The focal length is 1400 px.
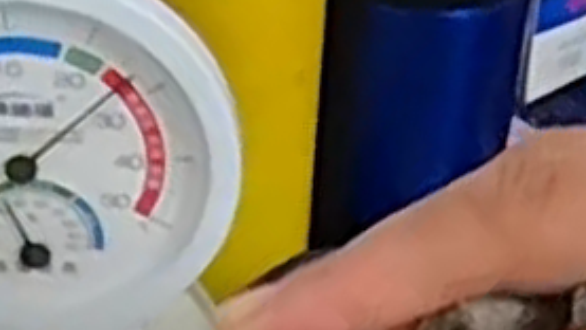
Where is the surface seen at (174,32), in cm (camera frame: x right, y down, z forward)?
(-3.5, -3.9, 41.8)

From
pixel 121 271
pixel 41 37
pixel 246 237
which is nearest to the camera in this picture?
pixel 41 37

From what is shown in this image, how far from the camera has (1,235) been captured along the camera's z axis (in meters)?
0.454

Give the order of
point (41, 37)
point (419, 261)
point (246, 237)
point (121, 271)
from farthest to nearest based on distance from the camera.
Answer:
point (246, 237) > point (121, 271) > point (41, 37) > point (419, 261)

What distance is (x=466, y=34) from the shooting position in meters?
0.498

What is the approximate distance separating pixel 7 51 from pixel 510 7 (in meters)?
0.183

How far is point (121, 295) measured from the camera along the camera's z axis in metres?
0.468

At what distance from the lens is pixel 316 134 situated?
19.88 inches

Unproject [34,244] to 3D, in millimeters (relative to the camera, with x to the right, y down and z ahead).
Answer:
(-82, 26, 452)

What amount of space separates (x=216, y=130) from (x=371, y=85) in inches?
3.48

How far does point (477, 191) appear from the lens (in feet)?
0.648

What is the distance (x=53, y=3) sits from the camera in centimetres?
41.3

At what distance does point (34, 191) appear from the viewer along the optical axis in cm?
44.7

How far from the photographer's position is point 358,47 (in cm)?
49.1

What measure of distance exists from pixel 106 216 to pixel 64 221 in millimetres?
14

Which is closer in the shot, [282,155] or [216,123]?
[216,123]

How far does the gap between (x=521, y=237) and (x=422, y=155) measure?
340mm

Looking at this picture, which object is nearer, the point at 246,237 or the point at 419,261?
the point at 419,261

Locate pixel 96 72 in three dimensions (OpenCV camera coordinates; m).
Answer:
(-0.059, -0.028, 0.427)

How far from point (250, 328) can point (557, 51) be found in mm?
395

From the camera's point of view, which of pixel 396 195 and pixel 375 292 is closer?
pixel 375 292

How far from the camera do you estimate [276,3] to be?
0.441 m

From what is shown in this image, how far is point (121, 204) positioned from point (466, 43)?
5.51 inches
